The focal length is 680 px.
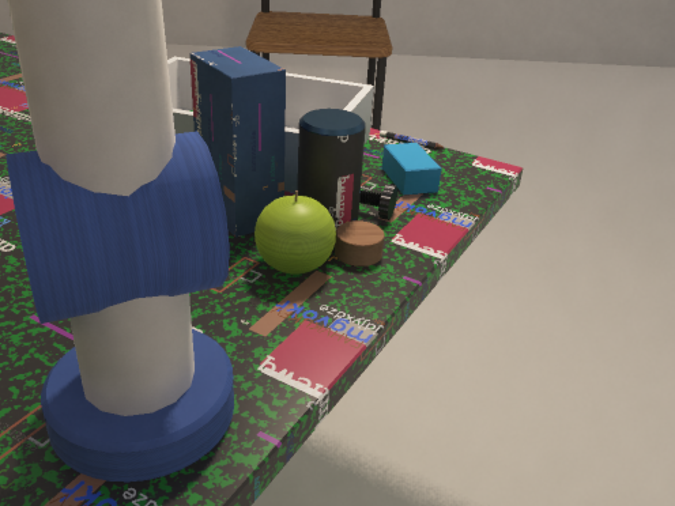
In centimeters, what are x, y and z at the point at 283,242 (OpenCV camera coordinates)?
(-4.8, -0.9, 60.6)

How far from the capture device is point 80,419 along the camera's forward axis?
43.1cm

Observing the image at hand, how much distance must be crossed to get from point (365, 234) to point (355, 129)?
0.103 metres

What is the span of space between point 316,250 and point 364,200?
15.1 centimetres

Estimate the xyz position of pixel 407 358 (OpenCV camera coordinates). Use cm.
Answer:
(15.7, 23.6, 151.8)

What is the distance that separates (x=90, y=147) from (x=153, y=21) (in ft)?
0.238

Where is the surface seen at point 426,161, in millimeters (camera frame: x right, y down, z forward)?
(106, -110, 808)

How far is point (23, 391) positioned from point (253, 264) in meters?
0.238

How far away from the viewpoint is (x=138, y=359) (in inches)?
16.31

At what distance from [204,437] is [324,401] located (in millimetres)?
107

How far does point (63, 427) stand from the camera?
0.425 metres

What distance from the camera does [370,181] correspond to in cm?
82.9

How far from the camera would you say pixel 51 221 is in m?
0.345

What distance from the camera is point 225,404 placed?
458 mm

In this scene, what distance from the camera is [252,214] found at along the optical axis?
0.697 meters

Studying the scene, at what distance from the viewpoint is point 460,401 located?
1.411m

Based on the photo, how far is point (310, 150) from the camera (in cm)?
65.5
